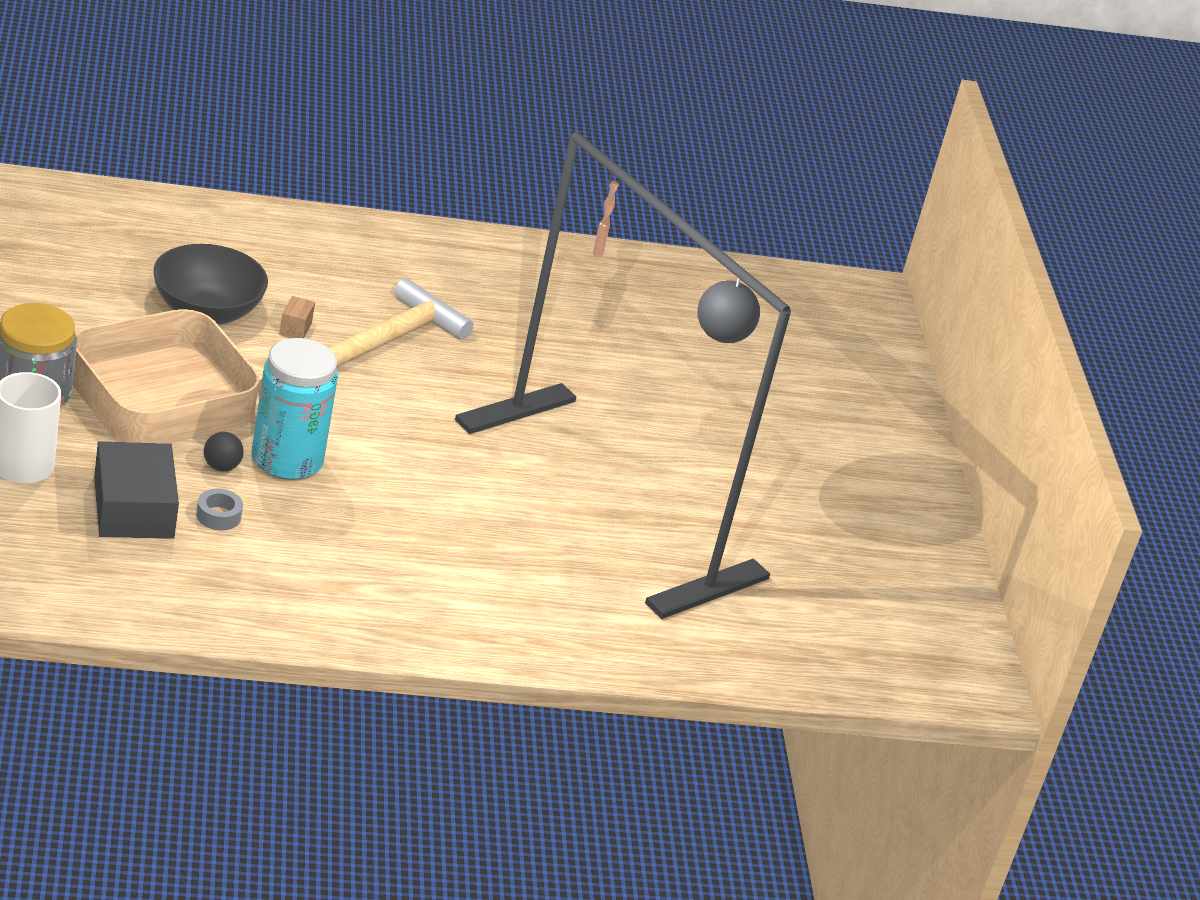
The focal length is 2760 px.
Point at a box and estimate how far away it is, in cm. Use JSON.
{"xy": [136, 490], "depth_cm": 296.1}
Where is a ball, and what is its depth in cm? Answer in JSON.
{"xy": [223, 451], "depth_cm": 306.8}
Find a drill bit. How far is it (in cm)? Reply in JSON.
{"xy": [605, 222], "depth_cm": 307.0}
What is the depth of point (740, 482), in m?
2.99
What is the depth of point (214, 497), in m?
3.04
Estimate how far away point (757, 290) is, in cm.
288.5
